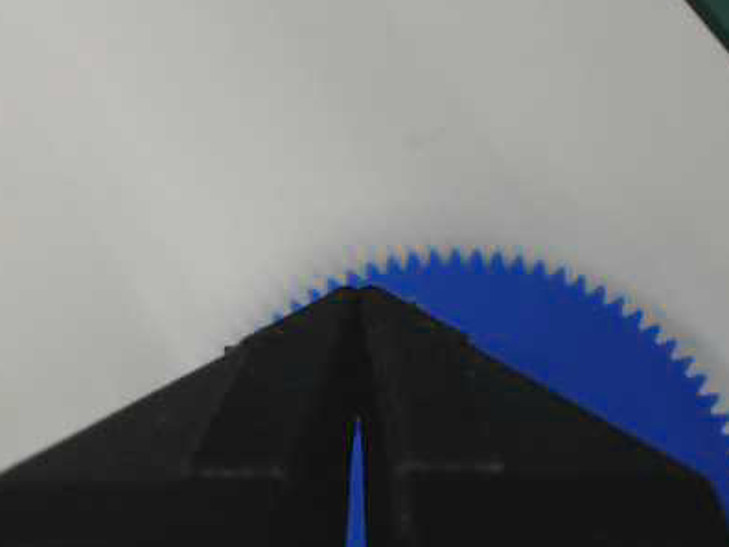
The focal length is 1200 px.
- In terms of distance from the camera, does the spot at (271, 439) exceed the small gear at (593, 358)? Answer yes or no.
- no
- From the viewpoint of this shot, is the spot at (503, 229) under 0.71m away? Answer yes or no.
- yes
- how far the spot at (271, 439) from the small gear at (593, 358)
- 185mm
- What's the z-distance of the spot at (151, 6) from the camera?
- 316mm
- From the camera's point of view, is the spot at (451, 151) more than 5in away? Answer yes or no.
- yes
